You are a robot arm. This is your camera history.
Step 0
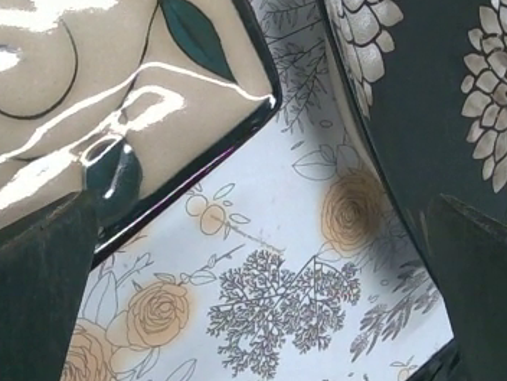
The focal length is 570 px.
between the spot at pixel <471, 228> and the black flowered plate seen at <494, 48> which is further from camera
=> black flowered plate seen at <494, 48>
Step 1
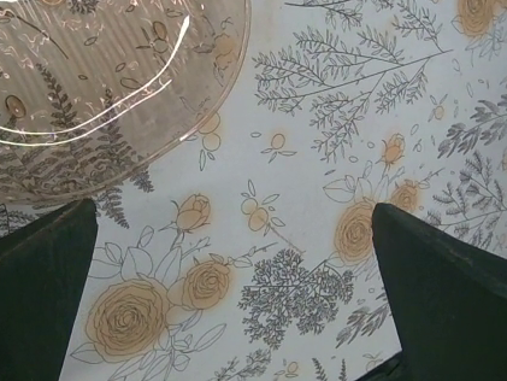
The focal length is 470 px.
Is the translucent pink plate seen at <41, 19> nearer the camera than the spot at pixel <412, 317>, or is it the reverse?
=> spot at pixel <412, 317>
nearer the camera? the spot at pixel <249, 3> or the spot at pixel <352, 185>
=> spot at pixel <249, 3>
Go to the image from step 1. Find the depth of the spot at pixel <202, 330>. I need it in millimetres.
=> 247
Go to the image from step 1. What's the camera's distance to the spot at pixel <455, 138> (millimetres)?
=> 330
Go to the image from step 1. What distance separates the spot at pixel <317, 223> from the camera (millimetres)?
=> 274
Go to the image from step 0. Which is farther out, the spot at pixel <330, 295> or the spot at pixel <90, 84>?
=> spot at pixel <330, 295>
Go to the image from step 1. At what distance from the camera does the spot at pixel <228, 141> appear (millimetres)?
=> 228
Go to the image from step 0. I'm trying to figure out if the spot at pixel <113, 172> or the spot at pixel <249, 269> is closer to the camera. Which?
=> spot at pixel <113, 172>
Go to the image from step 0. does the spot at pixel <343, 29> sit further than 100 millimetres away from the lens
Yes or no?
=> yes
